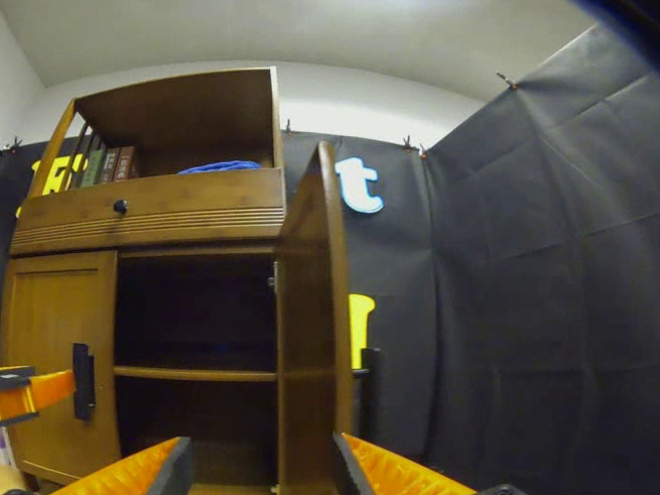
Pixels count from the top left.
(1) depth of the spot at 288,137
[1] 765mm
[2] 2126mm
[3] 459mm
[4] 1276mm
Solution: [4] 1276mm
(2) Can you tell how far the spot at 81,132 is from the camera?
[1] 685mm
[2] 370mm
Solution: [1] 685mm
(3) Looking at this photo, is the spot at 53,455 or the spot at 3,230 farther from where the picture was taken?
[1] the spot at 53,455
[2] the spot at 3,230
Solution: [2] the spot at 3,230
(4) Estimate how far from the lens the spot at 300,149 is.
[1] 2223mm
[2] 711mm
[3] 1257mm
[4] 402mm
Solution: [3] 1257mm
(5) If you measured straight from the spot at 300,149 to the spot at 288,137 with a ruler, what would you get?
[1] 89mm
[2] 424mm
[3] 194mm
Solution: [1] 89mm
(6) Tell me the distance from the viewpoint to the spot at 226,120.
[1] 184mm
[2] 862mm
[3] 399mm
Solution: [2] 862mm
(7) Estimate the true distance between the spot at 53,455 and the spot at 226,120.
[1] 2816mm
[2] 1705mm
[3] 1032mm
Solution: [3] 1032mm
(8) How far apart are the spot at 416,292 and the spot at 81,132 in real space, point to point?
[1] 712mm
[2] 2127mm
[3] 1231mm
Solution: [3] 1231mm
